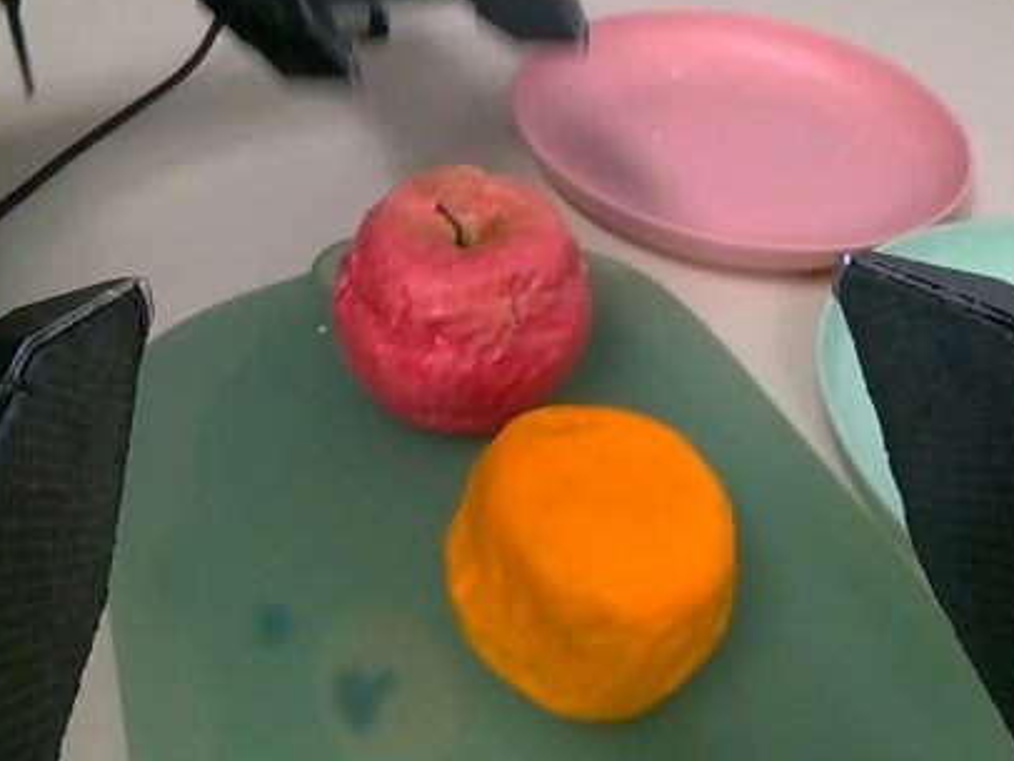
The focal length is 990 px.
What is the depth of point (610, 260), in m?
0.377
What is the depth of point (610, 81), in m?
0.484
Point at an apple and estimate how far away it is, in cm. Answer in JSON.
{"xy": [465, 280], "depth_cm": 27.4}
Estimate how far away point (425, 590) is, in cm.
27.1
